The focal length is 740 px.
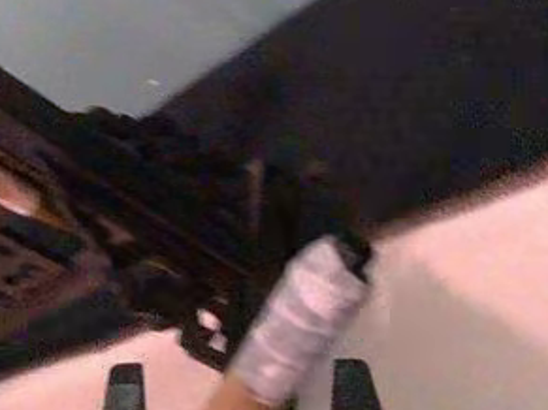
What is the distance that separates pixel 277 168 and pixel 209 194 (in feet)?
0.146

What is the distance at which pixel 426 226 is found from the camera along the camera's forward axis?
0.790 feet

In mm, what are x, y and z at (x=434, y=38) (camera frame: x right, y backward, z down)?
(61, -286, -64)

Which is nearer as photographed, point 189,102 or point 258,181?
point 258,181

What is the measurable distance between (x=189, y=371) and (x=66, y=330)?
0.360 feet

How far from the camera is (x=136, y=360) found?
0.318 meters

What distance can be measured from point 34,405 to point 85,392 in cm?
4.4

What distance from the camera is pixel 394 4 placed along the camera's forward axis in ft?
1.027

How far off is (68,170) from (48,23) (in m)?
0.206

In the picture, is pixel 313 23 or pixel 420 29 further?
pixel 313 23

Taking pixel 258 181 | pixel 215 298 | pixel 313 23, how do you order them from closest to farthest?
1. pixel 215 298
2. pixel 258 181
3. pixel 313 23

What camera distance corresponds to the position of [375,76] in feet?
0.985

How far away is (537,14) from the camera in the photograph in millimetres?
254

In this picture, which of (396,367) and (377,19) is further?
(377,19)

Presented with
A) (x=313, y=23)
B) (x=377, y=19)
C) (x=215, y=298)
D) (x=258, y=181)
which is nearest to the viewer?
(x=215, y=298)

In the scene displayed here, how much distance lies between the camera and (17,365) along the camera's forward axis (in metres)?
0.391

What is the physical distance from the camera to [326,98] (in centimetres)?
31.7

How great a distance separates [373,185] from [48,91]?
240mm

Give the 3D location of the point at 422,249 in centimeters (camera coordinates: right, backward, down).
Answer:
(4.6, -23.8, 1.4)

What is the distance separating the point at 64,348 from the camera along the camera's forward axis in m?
0.364

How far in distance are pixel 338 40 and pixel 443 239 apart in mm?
131

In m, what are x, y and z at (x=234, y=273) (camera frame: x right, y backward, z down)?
(-0.014, -0.252, 0.023)

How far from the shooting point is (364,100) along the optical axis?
298mm
